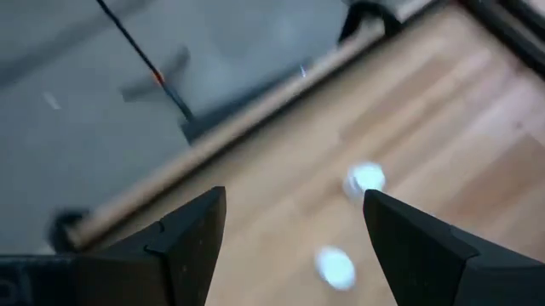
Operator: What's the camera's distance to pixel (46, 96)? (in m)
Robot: 1.43
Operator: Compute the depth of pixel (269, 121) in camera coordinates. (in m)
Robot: 0.43
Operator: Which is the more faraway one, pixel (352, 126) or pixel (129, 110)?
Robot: pixel (129, 110)
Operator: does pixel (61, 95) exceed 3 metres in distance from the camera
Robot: No.
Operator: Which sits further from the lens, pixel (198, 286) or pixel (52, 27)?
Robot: pixel (52, 27)
